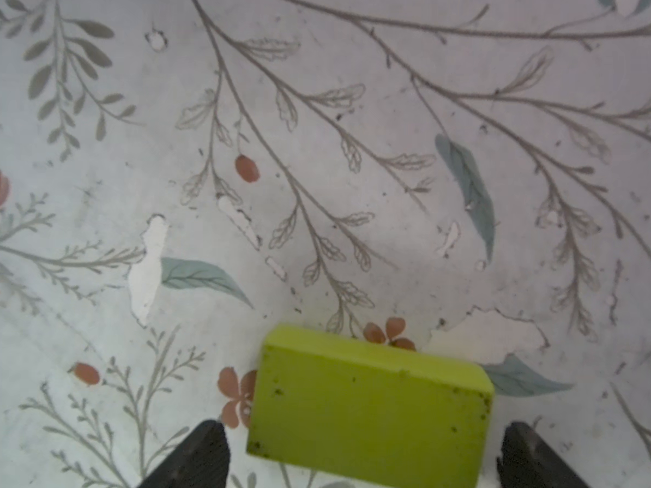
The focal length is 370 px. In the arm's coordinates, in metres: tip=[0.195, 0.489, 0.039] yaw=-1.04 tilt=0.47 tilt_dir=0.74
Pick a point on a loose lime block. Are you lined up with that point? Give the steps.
Loose lime block: pixel (372, 414)
Going straight down, the gripper lands at: (366, 446)
Error right in the picture ≈ 0.001 m
Error up in the picture ≈ 0.008 m
Picture right, in the arm's axes = (cos(yaw), sin(yaw)) = (cos(-1.04), sin(-1.04)) = (0.506, -0.862)
Picture up, in the arm's axes = (-sin(yaw), cos(yaw)) = (0.862, 0.506)
Move = error right * picture right + error up * picture up = 0.001 * (0.506, -0.862) + 0.008 * (0.862, 0.506) = (0.007, 0.003) m
Goal = tip + move = (0.195, 0.489) + (0.007, 0.003) = (0.202, 0.492) m
Length of the move = sqrt(0.007^2 + 0.003^2) = 0.008 m
Lined up (within 0.02 m)? 0.008 < 0.02, so yes
